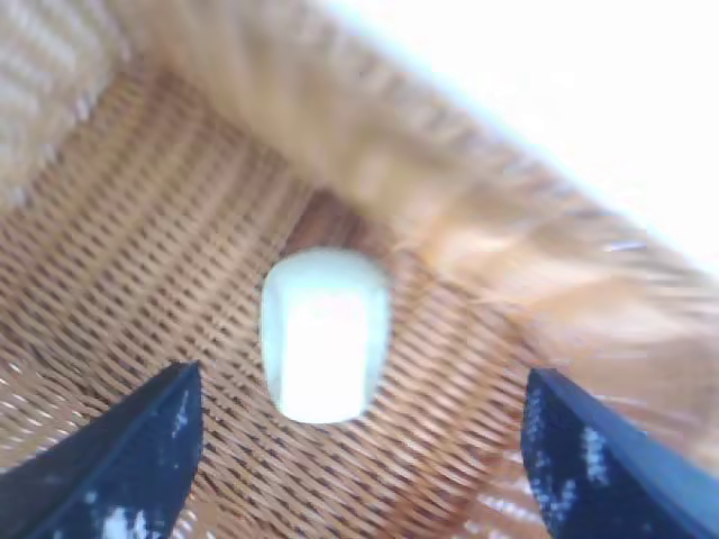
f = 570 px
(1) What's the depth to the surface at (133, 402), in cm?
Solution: Approx. 10cm.
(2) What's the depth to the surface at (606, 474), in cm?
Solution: Approx. 9cm.
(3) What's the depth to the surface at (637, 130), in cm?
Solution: Approx. 24cm.
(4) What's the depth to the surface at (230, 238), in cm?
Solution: Approx. 22cm.
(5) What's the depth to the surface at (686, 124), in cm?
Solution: Approx. 24cm.
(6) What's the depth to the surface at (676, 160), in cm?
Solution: Approx. 23cm.
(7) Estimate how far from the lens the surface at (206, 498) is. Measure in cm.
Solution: Approx. 21cm.
